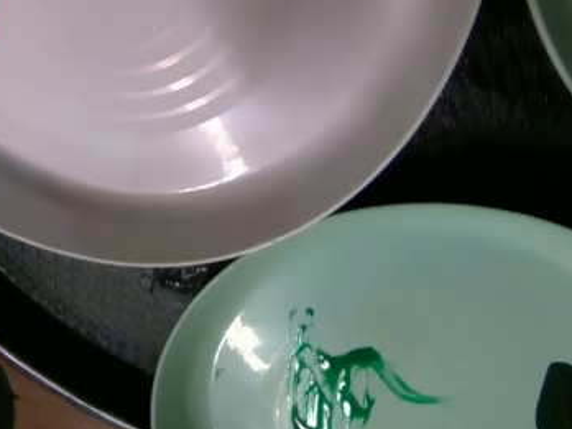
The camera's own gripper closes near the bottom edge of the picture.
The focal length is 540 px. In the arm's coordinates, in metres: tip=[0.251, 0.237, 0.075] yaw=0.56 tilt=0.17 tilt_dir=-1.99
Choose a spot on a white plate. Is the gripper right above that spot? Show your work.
White plate: pixel (160, 96)
Going straight down, the gripper lands at: (300, 221)
Gap right in the picture ~ -0.044 m
Gap up in the picture ~ 0.029 m
Picture right, in the arm's axes = (cos(yaw), sin(yaw)) = (cos(0.56), sin(0.56)) = (0.847, 0.531)
Picture up, in the arm's axes = (-sin(yaw), cos(yaw)) = (-0.531, 0.847)
Move = gap right * picture right + gap up * picture up = -0.044 * (0.847, 0.531) + 0.029 * (-0.531, 0.847) = (-0.053, 0.001) m
Target = tip + move = (0.251, 0.237) + (-0.053, 0.001) = (0.198, 0.238) m
Distance to move = sqrt((-0.053)**2 + 0.001**2) = 0.053 m
Lined up (within 0.02 m)? 0.053 >= 0.02, so no
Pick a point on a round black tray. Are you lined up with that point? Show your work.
Round black tray: pixel (510, 152)
Going straight down, the gripper lands at: (300, 221)
Gap right in the picture ~ 0.058 m
Gap up in the picture ~ 0.018 m
Picture right, in the arm's axes = (cos(yaw), sin(yaw)) = (cos(0.56), sin(0.56)) = (0.847, 0.531)
Picture up, in the arm's axes = (-sin(yaw), cos(yaw)) = (-0.531, 0.847)
Move = gap right * picture right + gap up * picture up = 0.058 * (0.847, 0.531) + 0.018 * (-0.531, 0.847) = (0.040, 0.046) m
Target = tip + move = (0.251, 0.237) + (0.040, 0.046) = (0.291, 0.283) m
Distance to move = sqrt(0.040**2 + 0.046**2) = 0.061 m
Lined up (within 0.02 m)? 0.061 >= 0.02, so no
